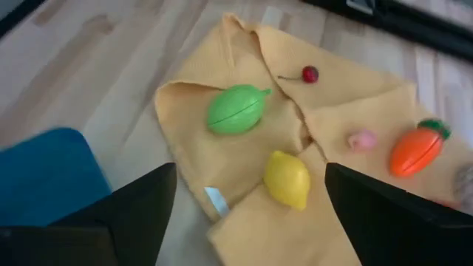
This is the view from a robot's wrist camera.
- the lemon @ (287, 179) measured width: 4.6cm
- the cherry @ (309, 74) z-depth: 31.6cm
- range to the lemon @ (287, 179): 22.4cm
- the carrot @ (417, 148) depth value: 26.8cm
